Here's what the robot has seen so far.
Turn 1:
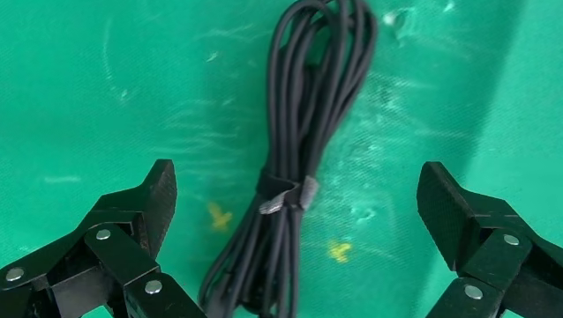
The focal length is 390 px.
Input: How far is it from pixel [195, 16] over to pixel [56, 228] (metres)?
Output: ~0.133 m
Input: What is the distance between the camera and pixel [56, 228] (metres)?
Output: Roughly 0.202 m from the viewpoint.
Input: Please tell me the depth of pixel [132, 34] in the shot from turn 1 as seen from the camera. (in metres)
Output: Maybe 0.181 m.
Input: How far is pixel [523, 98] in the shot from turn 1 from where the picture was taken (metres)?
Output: 0.179 m from the camera.
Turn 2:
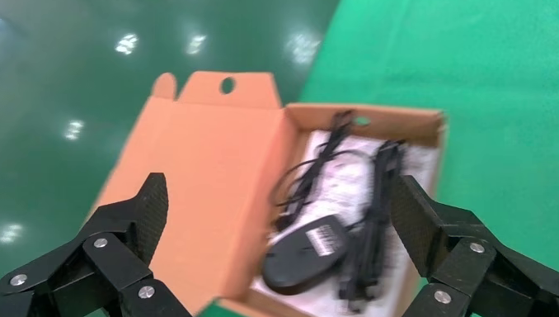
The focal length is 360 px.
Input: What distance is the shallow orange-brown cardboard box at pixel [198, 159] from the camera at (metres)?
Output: The shallow orange-brown cardboard box at pixel [198, 159] sits about 0.446 m away.
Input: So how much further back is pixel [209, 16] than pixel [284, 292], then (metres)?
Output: About 0.284 m further away.
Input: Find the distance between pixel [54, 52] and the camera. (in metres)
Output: Roughly 0.784 m from the viewpoint.
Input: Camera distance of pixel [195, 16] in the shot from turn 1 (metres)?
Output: Its depth is about 0.179 m.
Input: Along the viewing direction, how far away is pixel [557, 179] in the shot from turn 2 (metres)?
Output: Close to 0.340 m.
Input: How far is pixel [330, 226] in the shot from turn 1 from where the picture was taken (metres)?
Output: Somewhere near 0.195 m.
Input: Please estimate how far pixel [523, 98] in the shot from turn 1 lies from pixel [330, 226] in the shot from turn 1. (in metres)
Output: It comes to 0.110 m.
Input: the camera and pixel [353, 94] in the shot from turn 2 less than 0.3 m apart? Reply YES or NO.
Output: NO.
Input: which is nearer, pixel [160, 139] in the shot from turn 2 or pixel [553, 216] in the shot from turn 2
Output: Pixel [553, 216] in the shot from turn 2, by the look of it.
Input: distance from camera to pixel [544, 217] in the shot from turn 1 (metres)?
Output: About 0.190 m from the camera.
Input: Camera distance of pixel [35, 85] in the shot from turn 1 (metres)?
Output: Roughly 0.188 m from the viewpoint.
